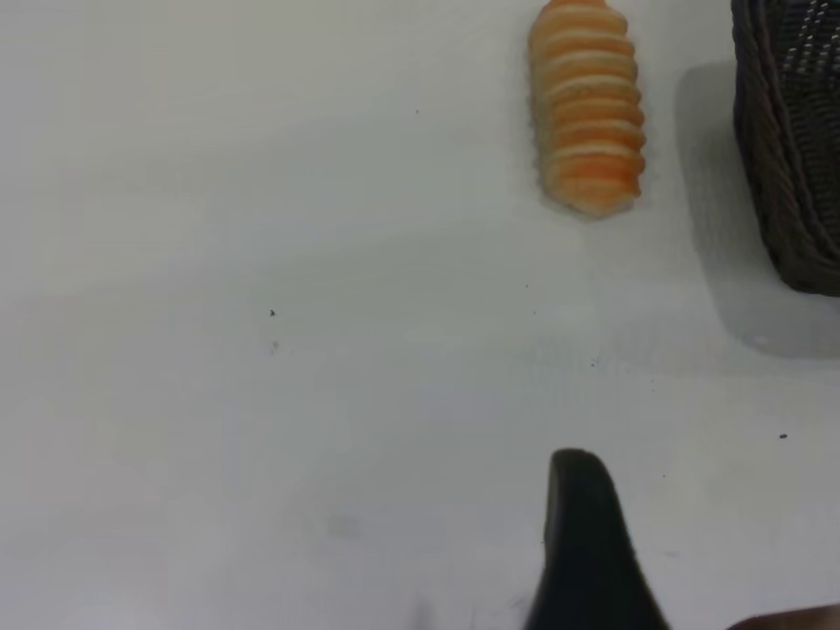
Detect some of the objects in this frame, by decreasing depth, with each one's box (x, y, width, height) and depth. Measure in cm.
- brown bread roll: [529, 0, 117, 217], 47.5 cm
- dark brown wicker basket: [732, 0, 108, 295], 40.4 cm

